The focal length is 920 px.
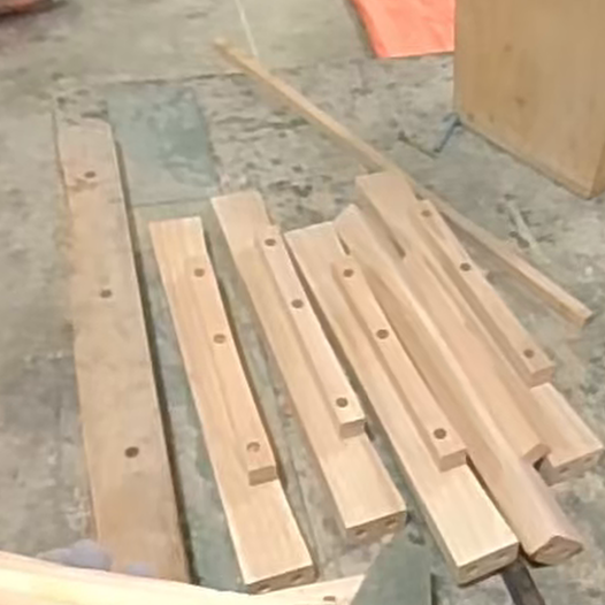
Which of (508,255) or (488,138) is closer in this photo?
(508,255)

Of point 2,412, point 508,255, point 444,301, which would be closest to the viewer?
point 444,301

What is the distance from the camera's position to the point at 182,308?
0.79 metres

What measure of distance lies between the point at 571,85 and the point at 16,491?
1198 millimetres

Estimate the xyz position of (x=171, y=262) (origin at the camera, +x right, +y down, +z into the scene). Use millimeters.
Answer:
(-113, -34, 834)

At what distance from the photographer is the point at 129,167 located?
0.98m

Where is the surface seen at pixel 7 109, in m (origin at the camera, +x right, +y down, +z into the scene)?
(-0.754, -0.493, 2.551)

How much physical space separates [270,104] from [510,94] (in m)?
0.28

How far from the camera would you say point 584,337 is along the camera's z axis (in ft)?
2.68

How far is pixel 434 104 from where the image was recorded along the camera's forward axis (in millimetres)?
1092

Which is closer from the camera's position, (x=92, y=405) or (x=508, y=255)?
(x=92, y=405)

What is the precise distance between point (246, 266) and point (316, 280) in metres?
0.07

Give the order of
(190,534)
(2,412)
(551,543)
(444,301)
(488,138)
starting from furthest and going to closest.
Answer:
(2,412) → (488,138) → (444,301) → (190,534) → (551,543)

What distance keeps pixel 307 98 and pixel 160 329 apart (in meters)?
0.40

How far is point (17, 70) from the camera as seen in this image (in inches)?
107.23

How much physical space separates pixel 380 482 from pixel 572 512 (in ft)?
0.50

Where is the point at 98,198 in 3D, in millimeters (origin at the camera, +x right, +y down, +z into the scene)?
(-186, -95, 893)

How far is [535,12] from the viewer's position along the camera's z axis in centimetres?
89.3

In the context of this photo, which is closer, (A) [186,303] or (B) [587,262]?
(A) [186,303]

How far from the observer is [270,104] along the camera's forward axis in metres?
1.09

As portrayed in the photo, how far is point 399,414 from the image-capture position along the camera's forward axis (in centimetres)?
69.9

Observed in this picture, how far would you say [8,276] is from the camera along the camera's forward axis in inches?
81.54

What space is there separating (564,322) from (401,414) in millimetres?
221
